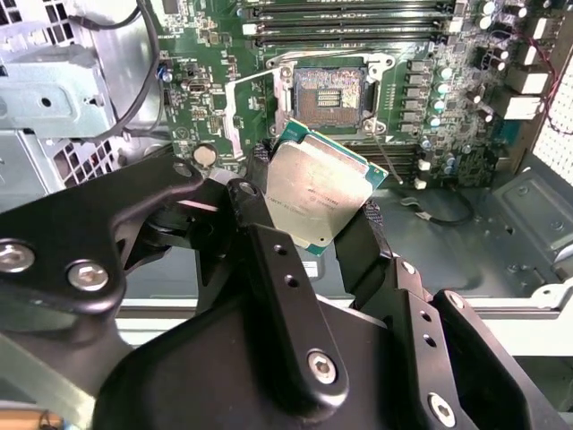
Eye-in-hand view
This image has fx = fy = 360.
camera to the spot at (465, 236) longer than camera to the spot at (206, 372)?
=> yes
Along the viewing direction, how far away is the green motherboard located at (210, 63)?
=> Its depth is about 28.7 cm.
How far away from the viewer does the spot at (296, 118) sit?
=> The spot at (296, 118) sits about 30.8 cm away.
how much further is the spot at (168, 90) than the spot at (459, 313) from the cam
=> 19.3 cm more distance.
nearer the camera? the spot at (148, 266) or the spot at (160, 346)
=> the spot at (160, 346)
distance the spot at (296, 118) and the spot at (465, 236)
=> It comes to 17.3 cm.
Estimate how far the spot at (459, 313) lies from the green motherboard located at (210, 63) in the physical scene.
=> My estimate is 26.2 cm.
